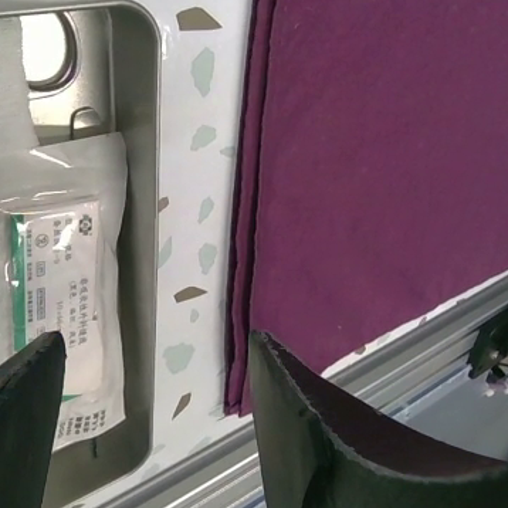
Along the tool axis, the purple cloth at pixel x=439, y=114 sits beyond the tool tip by 15.9 centimetres.
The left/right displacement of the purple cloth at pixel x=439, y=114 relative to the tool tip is 13.9 centimetres right.
